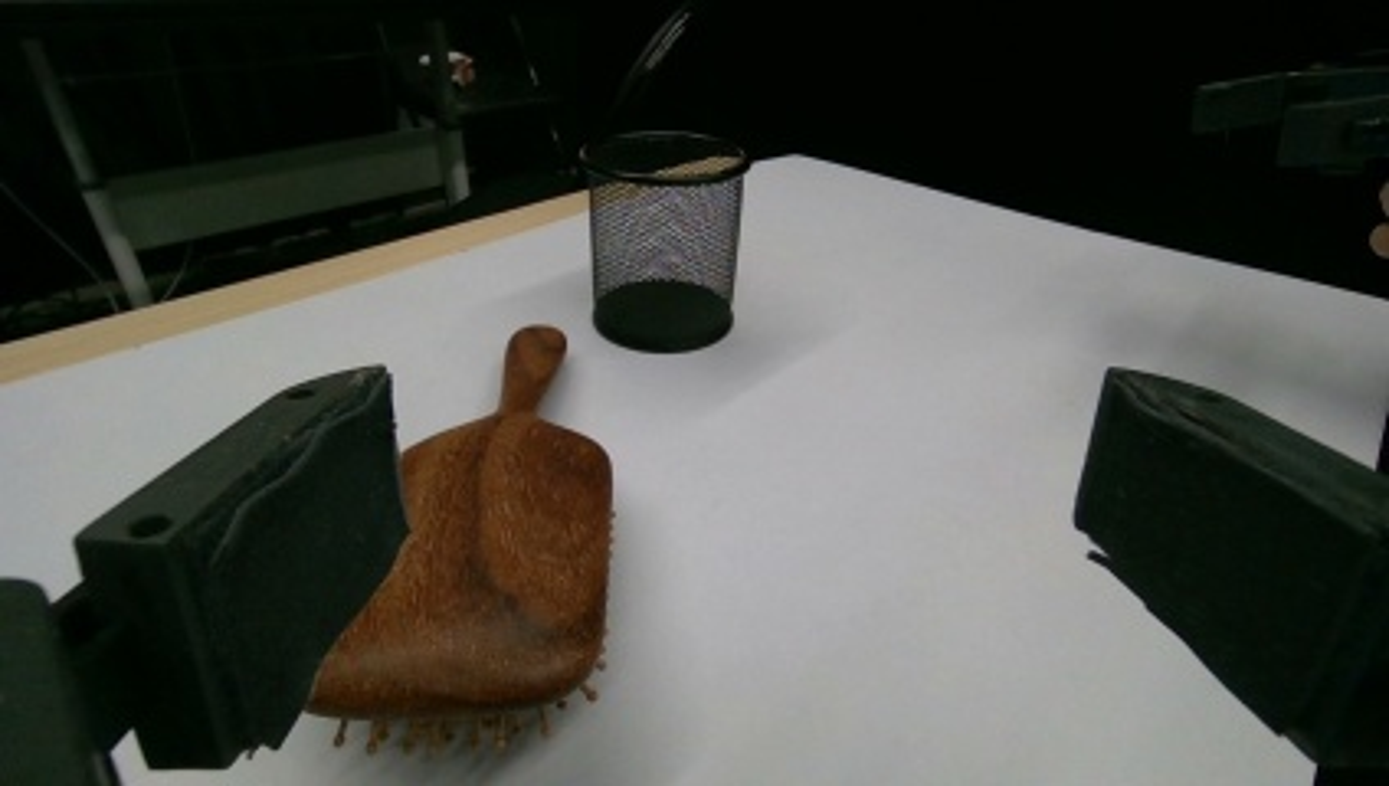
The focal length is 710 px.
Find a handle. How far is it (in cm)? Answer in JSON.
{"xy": [538, 345], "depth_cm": 34.7}
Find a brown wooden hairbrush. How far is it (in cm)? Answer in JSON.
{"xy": [470, 646], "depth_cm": 17.7}
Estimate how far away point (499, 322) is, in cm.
41.6
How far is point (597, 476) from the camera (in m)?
0.248
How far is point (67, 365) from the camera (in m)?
0.396
